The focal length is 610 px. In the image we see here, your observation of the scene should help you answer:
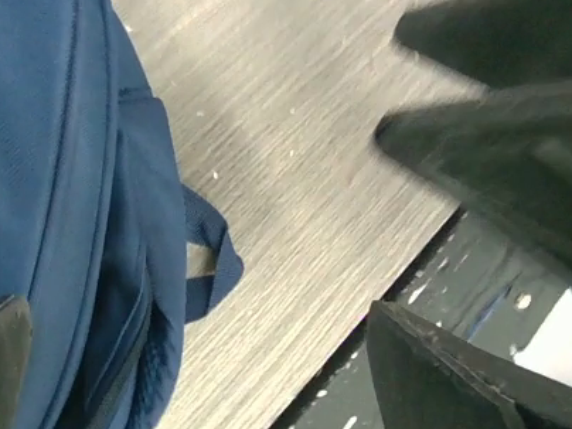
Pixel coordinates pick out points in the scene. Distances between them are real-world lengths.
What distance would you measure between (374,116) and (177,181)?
0.161 metres

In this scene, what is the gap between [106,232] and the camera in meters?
0.227

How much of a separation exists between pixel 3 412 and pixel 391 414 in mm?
84

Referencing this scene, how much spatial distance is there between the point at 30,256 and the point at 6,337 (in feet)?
0.134

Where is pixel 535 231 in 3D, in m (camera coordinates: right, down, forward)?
(0.063, 0.005, 0.166)

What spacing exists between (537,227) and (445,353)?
7.0cm

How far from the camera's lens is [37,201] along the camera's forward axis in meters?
0.161

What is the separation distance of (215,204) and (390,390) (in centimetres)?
20.7

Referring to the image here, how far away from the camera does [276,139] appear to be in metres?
0.349

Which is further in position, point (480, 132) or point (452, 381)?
point (480, 132)

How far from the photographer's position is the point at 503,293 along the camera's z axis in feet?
1.442

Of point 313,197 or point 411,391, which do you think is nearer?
point 411,391

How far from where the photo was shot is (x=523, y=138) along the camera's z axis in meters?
0.149

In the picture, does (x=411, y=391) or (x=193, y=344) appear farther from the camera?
(x=193, y=344)

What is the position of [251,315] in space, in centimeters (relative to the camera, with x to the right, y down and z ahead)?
(-2.0, 5.6, 34.0)

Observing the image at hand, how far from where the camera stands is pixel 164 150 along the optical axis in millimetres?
265

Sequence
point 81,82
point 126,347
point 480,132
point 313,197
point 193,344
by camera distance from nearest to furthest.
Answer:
point 480,132 < point 81,82 < point 126,347 < point 193,344 < point 313,197

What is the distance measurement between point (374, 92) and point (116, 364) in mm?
239

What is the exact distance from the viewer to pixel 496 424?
0.288ft

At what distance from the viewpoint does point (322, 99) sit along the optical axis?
0.366 m

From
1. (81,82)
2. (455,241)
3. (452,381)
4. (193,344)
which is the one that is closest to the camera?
(452,381)

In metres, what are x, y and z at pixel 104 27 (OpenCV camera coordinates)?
(-0.057, -0.059, 0.188)

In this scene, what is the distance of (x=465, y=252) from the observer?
0.424 metres
